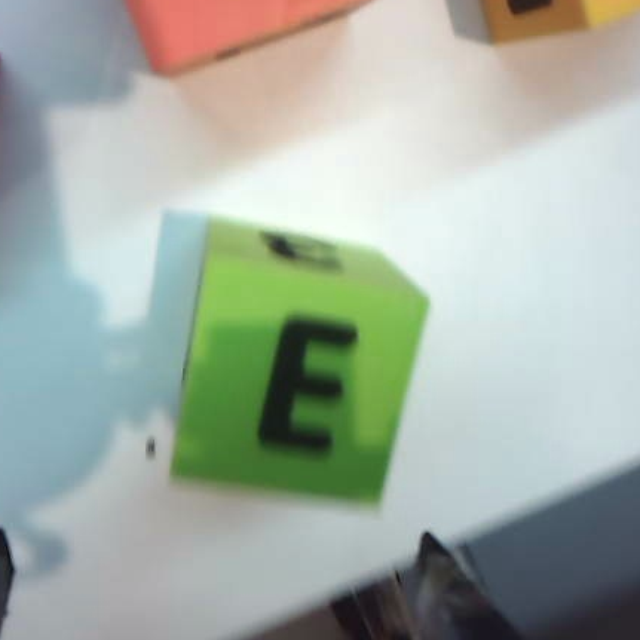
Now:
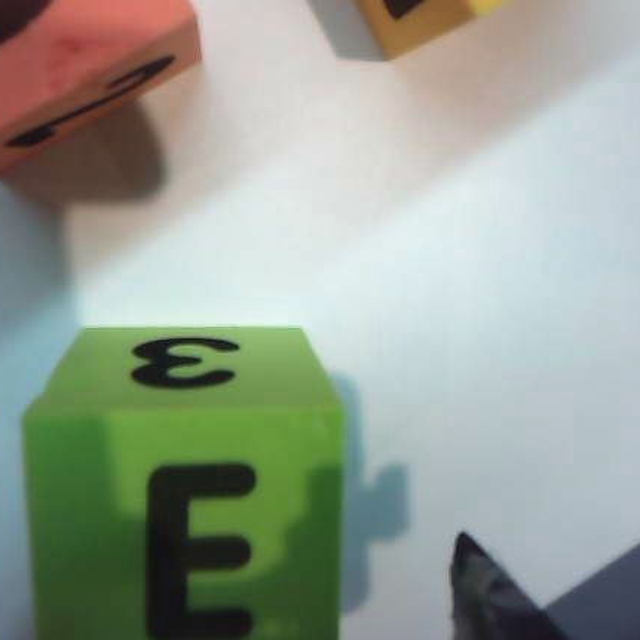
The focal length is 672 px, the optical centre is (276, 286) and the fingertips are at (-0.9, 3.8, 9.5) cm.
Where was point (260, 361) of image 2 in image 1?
[358, 259]
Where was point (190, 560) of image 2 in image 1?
[299, 386]
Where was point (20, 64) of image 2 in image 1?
out of view
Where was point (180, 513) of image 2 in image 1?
[299, 349]
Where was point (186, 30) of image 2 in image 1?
out of view
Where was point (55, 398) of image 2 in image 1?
[222, 249]
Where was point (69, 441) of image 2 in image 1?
[234, 279]
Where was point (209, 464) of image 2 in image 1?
[327, 319]
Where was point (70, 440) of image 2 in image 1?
[235, 278]
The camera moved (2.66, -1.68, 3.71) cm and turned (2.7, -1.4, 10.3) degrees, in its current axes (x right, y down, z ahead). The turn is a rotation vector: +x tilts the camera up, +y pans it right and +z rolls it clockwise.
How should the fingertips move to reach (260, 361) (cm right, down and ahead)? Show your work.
Same point in image 1: (358, 259)
Lens distortion: small
Without the rotation = (358, 259) rotated by (-2.7, 1.4, -10.3) degrees = (371, 275)
Shift in x = 371 - 260 = 111 px
Pixels from centre = 371 - 276 = 95 px
Depth = (focal length · move right - pixels from centre · move ahead) / shift = (672 · 2.66 - 95 · 3.71) / 111 = (1787.52 - 352.45) / 111 = 1435.07 / 111 = 12.9 cm
Right of the camera = (x - centre x) · depth / focal length = (260 - 276) · 12.9 / 672 = -0.3 cm
Down from the camera = (y - centre y) · depth / focal length = (361 - 286) · 12.9 / 672 = 1.4 cm
From the fingertips = (right, down, depth) - fingertips = (-0.3, 1.4, 12.9) - (-0.9, 3.8, 9.5) = (0.6, -2.4, 3.4) cm
Between the fingers? no
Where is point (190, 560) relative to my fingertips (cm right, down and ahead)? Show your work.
Same point in image 1: (299, 386)
Lens distortion: small
Without the rotation = (299, 386) rotated by (-2.7, 1.4, -10.3) degrees = (336, 411)
Shift in y = 411 - 560 = -149 px
Pixels from centre = 411 - 286 = 125 px
Depth = (focal length · move down - pixels from centre · move ahead) / shift = (672 · (-1.68) - 125 · 3.71) / (-149) = (-1128.96 - 463.75) / (-149) = -1592.71 / (-149) = 10.7 cm
Right of the camera = (x - centre x) · depth / focal length = (190 - 276) · 10.7 / 672 = -1.4 cm
Down from the camera = (y - centre y) · depth / focal length = (560 - 286) · 10.7 / 672 = 4.4 cm
From the fingertips = (right, down, depth) - fingertips = (-1.4, 4.4, 10.7) - (-0.9, 3.8, 9.5) = (-0.5, 0.6, 1.2) cm
Between the fingers? maybe
